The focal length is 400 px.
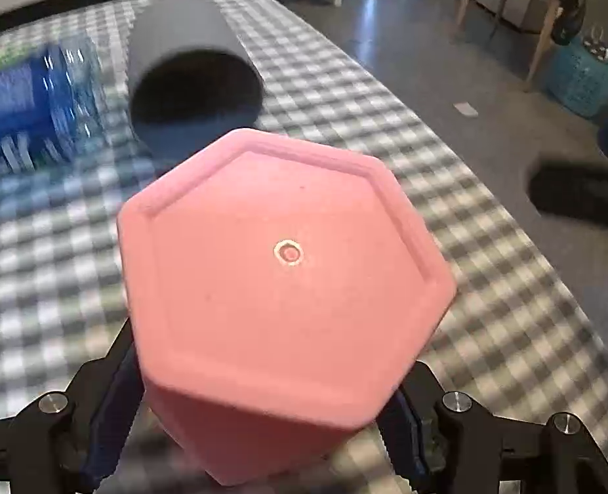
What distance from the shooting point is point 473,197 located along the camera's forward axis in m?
0.222

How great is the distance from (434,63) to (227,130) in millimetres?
1477

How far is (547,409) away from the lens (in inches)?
5.82

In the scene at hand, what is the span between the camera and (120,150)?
0.686ft

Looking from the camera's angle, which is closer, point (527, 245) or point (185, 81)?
point (527, 245)

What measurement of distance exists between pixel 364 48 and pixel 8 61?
58.19 inches

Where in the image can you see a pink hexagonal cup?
[288, 290]

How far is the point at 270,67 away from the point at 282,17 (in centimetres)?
11.3

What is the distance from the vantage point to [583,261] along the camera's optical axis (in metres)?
0.907

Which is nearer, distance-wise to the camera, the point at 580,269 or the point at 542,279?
the point at 542,279

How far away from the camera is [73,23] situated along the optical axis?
0.318m

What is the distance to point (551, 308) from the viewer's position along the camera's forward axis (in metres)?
0.180

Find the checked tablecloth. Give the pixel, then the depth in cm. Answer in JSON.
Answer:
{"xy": [6, 271], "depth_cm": 15.4}

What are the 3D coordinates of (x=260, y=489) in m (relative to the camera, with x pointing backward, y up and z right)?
(-0.122, -0.085, -0.013)

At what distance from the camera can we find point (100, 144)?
0.204 m

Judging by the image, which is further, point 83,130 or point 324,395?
point 83,130

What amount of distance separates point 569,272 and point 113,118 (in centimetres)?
104.8

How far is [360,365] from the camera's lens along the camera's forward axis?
0.070 m

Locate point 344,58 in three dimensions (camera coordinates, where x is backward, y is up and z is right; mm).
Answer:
(-303, 152, 36)
